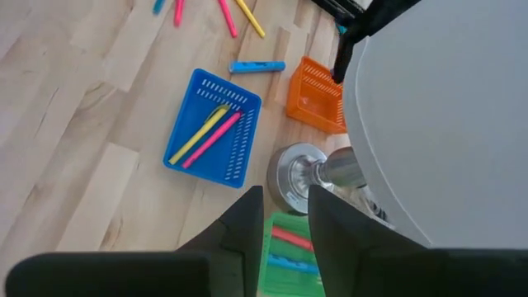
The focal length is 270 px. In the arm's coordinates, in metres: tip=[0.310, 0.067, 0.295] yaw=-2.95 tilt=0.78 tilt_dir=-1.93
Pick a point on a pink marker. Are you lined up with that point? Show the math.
Pink marker: pixel (216, 134)
Going straight down, the gripper lands at: (165, 218)
Gap right in the image: about 0.062 m
Gap up in the image: about 0.132 m
Image right, in the arm's axes = (cos(yaw), sin(yaw)) = (cos(-2.95), sin(-2.95)) = (-0.982, -0.190)
Image up, in the arm's axes = (-sin(yaw), cos(yaw)) = (0.190, -0.982)
Move = gap right * image right + gap up * image up = 0.062 * (-0.982, -0.190) + 0.132 * (0.190, -0.982) = (-0.036, -0.141) m
Target = tip + move = (0.310, 0.067) + (-0.036, -0.141) = (0.274, -0.074) m
Distance to move = sqrt((-0.036)^2 + (-0.141)^2) = 0.146 m
Lined up (within 0.02 m)? 0.146 >= 0.02, so no
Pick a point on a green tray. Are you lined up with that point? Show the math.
Green tray: pixel (289, 247)
Going straight down, the gripper lands at: (165, 218)
Gap right in the image: about 0.205 m
Gap up in the image: about -0.043 m
Image right, in the arm's axes = (cos(yaw), sin(yaw)) = (cos(-2.95), sin(-2.95)) = (-0.982, -0.190)
Image up, in the arm's axes = (-sin(yaw), cos(yaw)) = (0.190, -0.982)
Move = gap right * image right + gap up * image up = 0.205 * (-0.982, -0.190) + (-0.043) * (0.190, -0.982) = (-0.209, 0.003) m
Target = tip + move = (0.310, 0.067) + (-0.209, 0.003) = (0.101, 0.070) m
Distance to move = sqrt((-0.209)^2 + 0.003^2) = 0.209 m
Lined up (within 0.02 m)? 0.209 >= 0.02, so no
